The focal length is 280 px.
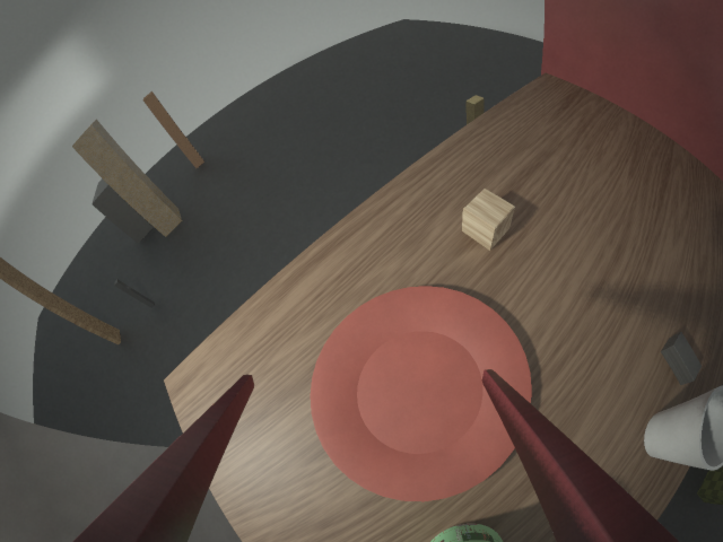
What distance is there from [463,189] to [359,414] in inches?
11.96

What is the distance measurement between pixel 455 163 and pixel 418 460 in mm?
380

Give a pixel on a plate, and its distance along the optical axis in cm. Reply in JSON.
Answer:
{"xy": [416, 393], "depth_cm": 24.7}

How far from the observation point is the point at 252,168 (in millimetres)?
2215

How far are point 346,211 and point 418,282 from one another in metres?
1.415

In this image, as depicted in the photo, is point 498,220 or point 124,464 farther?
point 124,464

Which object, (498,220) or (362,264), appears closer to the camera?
(498,220)

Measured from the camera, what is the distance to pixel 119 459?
301 millimetres

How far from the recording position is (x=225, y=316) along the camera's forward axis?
4.981ft

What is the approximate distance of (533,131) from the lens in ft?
1.256

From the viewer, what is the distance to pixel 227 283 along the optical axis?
5.367 ft

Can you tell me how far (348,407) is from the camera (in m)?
0.253

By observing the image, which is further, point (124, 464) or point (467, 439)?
point (124, 464)

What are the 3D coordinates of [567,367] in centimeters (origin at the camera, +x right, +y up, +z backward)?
(20.3, -9.5, -21.9)

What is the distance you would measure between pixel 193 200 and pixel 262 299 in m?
2.489

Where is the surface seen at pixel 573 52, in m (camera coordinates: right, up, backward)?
(0.478, 0.493, -0.377)

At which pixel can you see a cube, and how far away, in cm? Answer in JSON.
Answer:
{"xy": [487, 218], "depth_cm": 27.5}

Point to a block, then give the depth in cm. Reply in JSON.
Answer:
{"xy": [669, 356], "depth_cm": 16.9}

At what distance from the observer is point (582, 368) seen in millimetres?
213

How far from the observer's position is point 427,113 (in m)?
2.007
